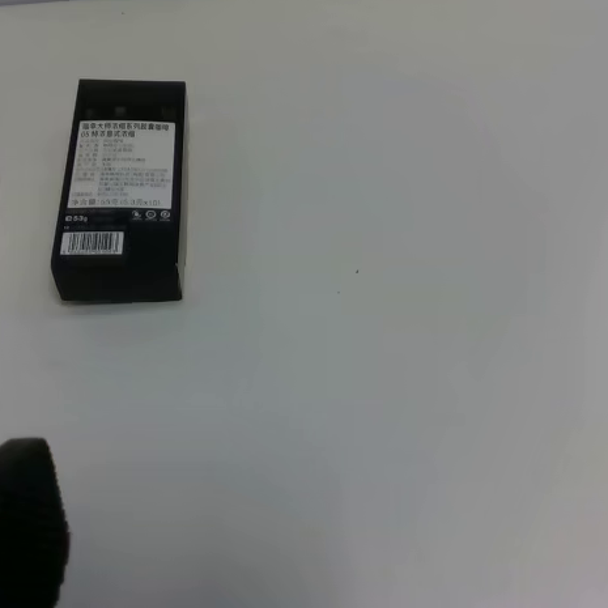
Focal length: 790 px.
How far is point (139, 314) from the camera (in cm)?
45.3
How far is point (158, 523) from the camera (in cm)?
37.9
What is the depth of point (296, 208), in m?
0.49
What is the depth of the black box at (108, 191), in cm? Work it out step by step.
Real size ≈ 6.8 cm
Opposite edges: (63, 190), (183, 194)
Apparent size = √((183 - 63)² + (194 - 190)²) = 120 px
Depth = focal length · real size / apparent size = 790 · 6.8 / 120 = 44.8 cm
